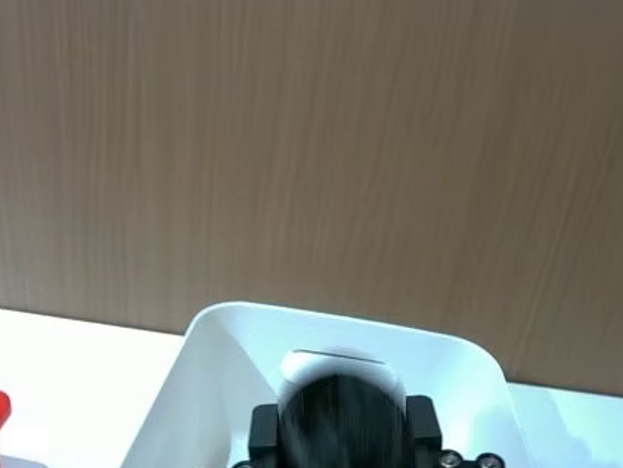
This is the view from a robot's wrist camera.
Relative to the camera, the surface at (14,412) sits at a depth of 42.6 centimetres.
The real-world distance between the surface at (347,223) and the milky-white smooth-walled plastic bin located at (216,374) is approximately 16.4 centimetres.
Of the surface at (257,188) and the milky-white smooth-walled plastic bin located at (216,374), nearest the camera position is the milky-white smooth-walled plastic bin located at (216,374).
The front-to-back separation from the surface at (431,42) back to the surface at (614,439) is 7.1 centimetres.
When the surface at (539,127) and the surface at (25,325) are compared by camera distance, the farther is the surface at (25,325).
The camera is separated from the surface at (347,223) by 47.5 centimetres.
